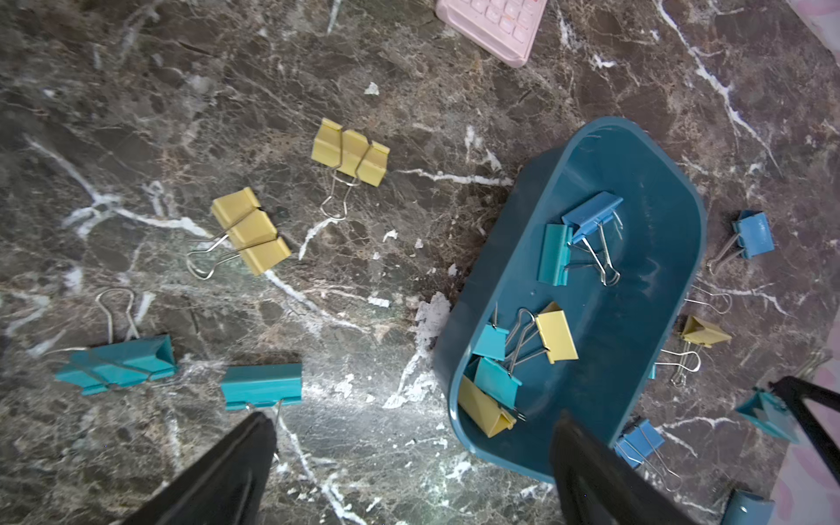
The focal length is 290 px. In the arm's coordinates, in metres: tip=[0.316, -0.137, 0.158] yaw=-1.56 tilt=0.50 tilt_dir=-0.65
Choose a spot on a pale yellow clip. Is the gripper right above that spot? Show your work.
Pale yellow clip: at (701, 332)
Where the gripper would land: (352, 315)
Offset right in the picture: about 0.390 m
Offset up in the picture: about -0.045 m
Picture right, in the arm's axes = (cos(yaw), sin(yaw)) = (cos(-1.56), sin(-1.56)) = (0.011, -1.000)
Picture up, in the arm's axes = (-sin(yaw), cos(yaw)) = (1.000, 0.011)
Move = offset right * picture right + offset up * picture up = 0.390 * (0.011, -1.000) + (-0.045) * (1.000, 0.011) = (-0.041, -0.390) m
New position = tip + move = (0.316, -0.137) + (-0.041, -0.390) = (0.275, -0.527) m
Distance to move = sqrt((-0.041)^2 + (-0.390)^2) = 0.392 m
Lined up (within 0.02 m)? 0.392 >= 0.02, so no
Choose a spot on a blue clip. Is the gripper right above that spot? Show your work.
Blue clip: at (264, 385)
Where the gripper would land: (352, 315)
Offset right in the picture: about -0.062 m
Offset up in the picture: about -0.037 m
Picture right, in the arm's axes = (cos(yaw), sin(yaw)) = (cos(-1.56), sin(-1.56)) = (0.011, -1.000)
Picture up, in the arm's axes = (-sin(yaw), cos(yaw)) = (1.000, 0.011)
Move = offset right * picture right + offset up * picture up = -0.062 * (0.011, -1.000) + (-0.037) * (1.000, 0.011) = (-0.038, 0.062) m
New position = tip + move = (0.316, -0.137) + (-0.038, 0.062) = (0.278, -0.075) m
Distance to move = sqrt((-0.038)^2 + 0.062^2) = 0.073 m
Lined up (within 0.02 m)? 0.073 >= 0.02, so no
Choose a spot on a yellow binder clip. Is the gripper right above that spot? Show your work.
Yellow binder clip: at (249, 230)
Where the gripper would land: (352, 315)
Offset right in the picture: about -0.066 m
Offset up in the picture: about 0.062 m
Picture right, in the arm's axes = (cos(yaw), sin(yaw)) = (cos(-1.56), sin(-1.56)) = (0.011, -1.000)
Picture up, in the arm's axes = (-sin(yaw), cos(yaw)) = (1.000, 0.011)
Move = offset right * picture right + offset up * picture up = -0.066 * (0.011, -1.000) + 0.062 * (1.000, 0.011) = (0.061, 0.067) m
New position = tip + move = (0.316, -0.137) + (0.061, 0.067) = (0.377, -0.070) m
Distance to move = sqrt(0.061^2 + 0.067^2) = 0.091 m
Lined up (within 0.02 m)? 0.091 >= 0.02, so no
